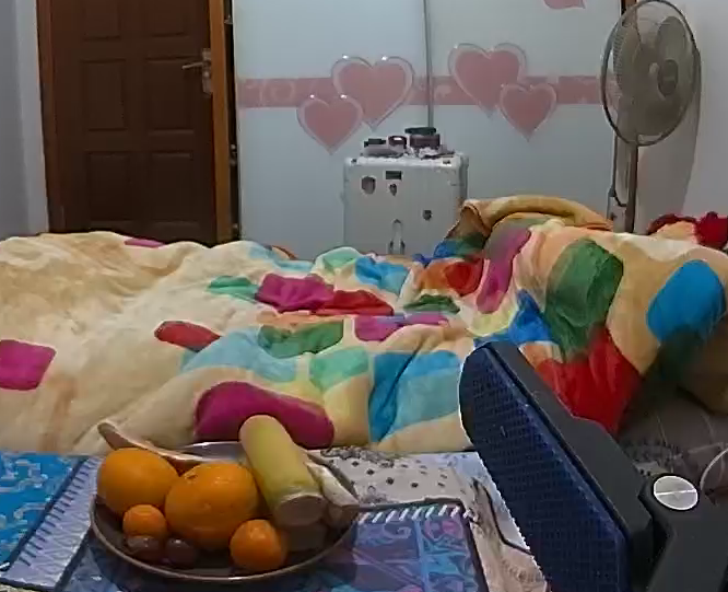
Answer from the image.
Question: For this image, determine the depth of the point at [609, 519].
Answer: 8.7 cm

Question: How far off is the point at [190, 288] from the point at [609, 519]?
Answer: 107.8 cm

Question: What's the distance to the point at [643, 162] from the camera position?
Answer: 211.2 cm

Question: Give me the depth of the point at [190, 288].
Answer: 111.4 cm

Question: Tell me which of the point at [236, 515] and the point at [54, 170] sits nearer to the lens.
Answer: the point at [236, 515]

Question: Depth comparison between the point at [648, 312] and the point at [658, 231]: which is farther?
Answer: the point at [658, 231]

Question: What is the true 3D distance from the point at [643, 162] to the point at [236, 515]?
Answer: 204.4 cm

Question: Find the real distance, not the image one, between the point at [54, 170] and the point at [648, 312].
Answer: 277.6 cm

